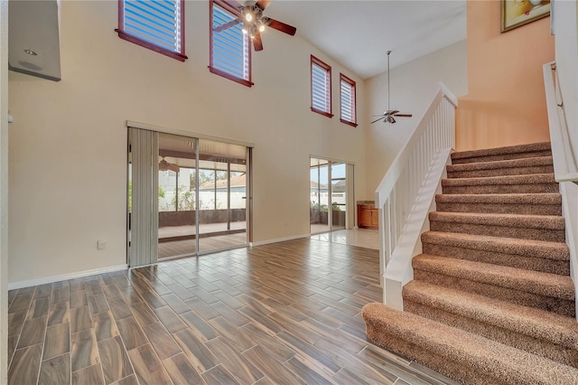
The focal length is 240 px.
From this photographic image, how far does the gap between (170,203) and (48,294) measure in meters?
1.95

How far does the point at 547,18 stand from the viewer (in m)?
3.45

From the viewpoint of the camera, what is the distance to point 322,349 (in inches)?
69.2

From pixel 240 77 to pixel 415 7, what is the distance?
4.20 m

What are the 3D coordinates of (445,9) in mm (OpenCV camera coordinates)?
(3586, -4185, 5383)

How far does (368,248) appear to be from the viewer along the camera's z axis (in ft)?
16.0

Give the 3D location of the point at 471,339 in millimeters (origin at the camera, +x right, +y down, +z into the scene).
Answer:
(1169, 938, 1504)

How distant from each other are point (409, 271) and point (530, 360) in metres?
0.85

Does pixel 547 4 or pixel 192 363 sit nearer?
pixel 192 363

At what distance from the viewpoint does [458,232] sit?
2.33 metres

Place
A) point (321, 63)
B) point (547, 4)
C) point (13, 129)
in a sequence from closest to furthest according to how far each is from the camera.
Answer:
point (13, 129) → point (547, 4) → point (321, 63)

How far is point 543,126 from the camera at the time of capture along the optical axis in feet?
11.7

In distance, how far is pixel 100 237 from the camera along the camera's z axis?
3.49 m

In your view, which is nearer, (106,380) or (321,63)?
(106,380)

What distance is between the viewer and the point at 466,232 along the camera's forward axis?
7.48 ft

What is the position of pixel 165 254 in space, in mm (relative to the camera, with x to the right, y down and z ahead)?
(-2227, 1118, 4250)

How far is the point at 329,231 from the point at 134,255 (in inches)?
197

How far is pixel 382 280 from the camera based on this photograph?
201 centimetres

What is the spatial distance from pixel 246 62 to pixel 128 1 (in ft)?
7.16

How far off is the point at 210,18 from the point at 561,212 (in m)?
5.87

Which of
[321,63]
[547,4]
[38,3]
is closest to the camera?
[38,3]

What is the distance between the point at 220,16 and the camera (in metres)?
4.84

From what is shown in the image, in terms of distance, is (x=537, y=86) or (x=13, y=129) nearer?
(x=13, y=129)
